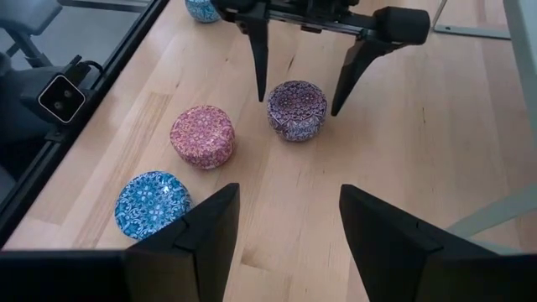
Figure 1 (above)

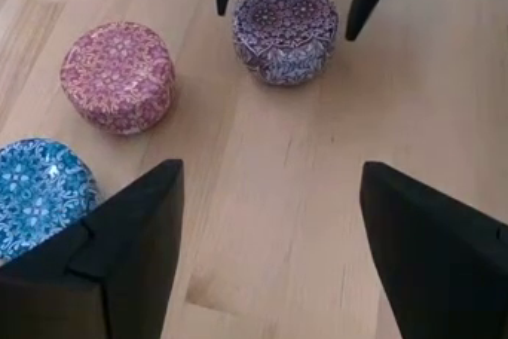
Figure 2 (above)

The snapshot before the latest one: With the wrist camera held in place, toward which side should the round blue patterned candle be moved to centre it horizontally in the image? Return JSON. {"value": "right"}
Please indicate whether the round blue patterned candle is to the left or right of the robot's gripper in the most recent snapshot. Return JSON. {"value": "left"}
